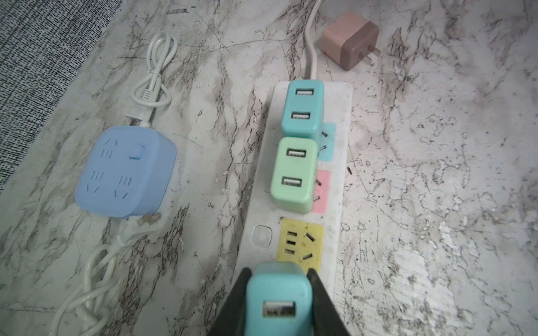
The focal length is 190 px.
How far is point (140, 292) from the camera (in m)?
0.186
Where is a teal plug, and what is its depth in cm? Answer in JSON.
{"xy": [279, 287], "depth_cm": 7.2}
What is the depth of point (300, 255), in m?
0.138
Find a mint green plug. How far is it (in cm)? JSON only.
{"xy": [296, 163], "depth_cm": 11.5}
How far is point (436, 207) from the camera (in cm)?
15.7
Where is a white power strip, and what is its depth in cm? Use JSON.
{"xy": [264, 215], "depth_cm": 15.0}
